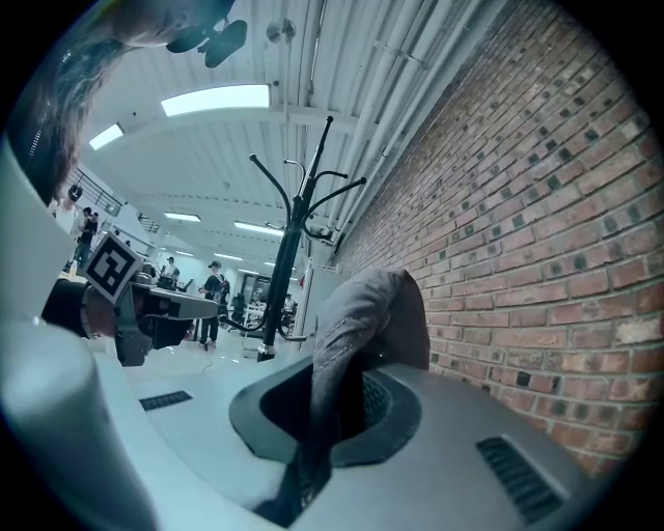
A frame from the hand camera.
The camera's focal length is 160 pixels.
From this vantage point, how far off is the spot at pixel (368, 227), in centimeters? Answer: Roughly 185.6 centimeters
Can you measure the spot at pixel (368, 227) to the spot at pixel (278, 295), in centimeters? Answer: Roughly 165.8 centimeters
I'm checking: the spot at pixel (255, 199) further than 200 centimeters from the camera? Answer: Yep
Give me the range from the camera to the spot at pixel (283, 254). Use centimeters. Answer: Roughly 44.2 centimeters
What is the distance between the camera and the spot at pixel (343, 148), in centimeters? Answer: Roughly 163.9 centimeters
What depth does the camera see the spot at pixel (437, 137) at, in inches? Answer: Roughly 28.8 inches
